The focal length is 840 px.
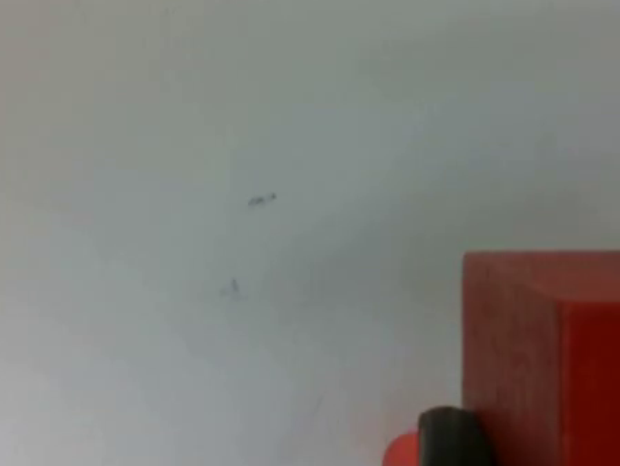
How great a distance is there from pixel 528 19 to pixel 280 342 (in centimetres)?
17.7

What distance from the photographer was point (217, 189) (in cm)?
34.1

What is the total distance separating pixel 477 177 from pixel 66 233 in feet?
0.563

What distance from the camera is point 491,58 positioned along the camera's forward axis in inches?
14.33

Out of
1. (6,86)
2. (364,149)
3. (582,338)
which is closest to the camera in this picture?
(582,338)

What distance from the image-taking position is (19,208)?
327mm

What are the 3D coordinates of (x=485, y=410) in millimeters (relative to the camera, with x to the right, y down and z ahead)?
(23, 24, 111)

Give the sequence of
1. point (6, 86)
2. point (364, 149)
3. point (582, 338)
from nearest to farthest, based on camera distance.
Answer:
point (582, 338) → point (6, 86) → point (364, 149)

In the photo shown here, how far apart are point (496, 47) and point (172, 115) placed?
5.61 inches

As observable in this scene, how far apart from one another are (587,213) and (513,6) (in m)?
0.097

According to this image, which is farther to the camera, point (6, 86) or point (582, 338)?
point (6, 86)

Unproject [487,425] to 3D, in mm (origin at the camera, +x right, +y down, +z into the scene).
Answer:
(23, 25, 110)

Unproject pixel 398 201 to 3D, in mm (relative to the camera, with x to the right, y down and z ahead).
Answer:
(38, -13, 355)

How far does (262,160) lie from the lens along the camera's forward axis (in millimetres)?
345

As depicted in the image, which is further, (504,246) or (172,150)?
(504,246)

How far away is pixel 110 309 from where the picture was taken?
0.332 meters

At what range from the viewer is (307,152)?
0.348m

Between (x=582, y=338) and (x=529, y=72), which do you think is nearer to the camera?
(x=582, y=338)

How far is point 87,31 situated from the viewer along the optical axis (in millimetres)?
332

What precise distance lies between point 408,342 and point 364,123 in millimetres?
95

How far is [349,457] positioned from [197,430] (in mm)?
64

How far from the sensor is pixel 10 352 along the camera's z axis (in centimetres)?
32.5

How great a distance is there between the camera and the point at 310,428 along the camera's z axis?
13.62 inches
